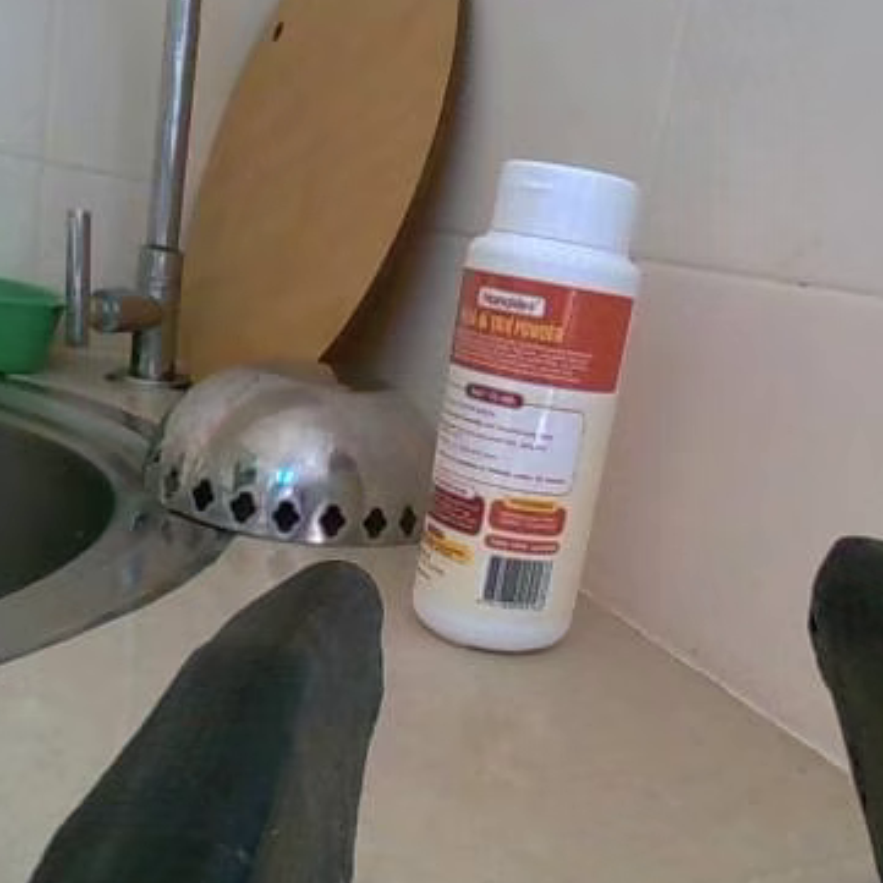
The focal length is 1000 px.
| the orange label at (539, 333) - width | 27mm. |
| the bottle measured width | 48mm. |
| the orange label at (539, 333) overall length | 47mm. |
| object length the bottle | 138mm. |
